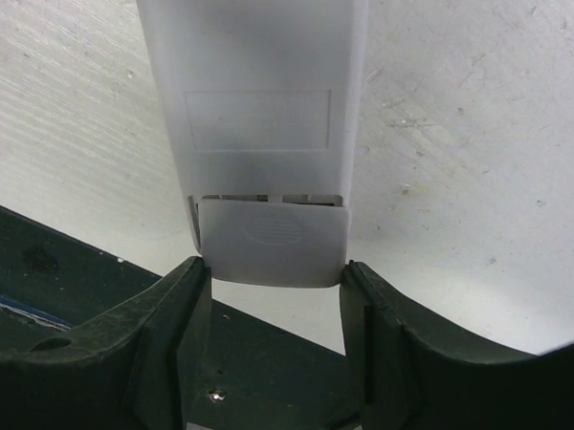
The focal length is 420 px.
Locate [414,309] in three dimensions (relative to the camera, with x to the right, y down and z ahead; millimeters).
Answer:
(29, 22, 96)

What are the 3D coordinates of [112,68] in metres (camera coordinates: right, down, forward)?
(-0.051, -0.043, 0.120)

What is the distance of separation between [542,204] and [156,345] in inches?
5.55

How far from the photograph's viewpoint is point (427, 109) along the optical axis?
0.128 meters

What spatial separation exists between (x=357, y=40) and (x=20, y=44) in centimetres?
9.4

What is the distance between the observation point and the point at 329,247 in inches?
5.34

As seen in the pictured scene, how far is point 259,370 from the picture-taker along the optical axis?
0.233 meters

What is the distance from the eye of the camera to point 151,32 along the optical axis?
0.098 meters

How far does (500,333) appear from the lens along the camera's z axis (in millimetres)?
207

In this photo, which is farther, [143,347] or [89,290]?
[89,290]

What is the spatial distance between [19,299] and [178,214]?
102 millimetres

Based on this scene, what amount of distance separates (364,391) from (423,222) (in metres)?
0.069

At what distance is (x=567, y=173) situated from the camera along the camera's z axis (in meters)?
0.142

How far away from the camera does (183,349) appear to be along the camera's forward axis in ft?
0.368

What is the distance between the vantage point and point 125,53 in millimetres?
117

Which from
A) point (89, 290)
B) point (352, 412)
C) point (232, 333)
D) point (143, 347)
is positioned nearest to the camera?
point (143, 347)

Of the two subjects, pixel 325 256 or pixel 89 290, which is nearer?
pixel 325 256

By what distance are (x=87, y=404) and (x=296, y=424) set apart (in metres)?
0.253

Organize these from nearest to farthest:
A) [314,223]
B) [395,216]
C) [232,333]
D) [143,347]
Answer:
[143,347] < [314,223] < [395,216] < [232,333]

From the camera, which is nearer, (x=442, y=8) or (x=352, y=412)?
(x=442, y=8)

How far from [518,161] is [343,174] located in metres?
0.064

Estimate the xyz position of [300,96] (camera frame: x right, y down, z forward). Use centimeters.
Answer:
(0.4, -3.0, 10.6)

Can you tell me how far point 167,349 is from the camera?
0.099 meters
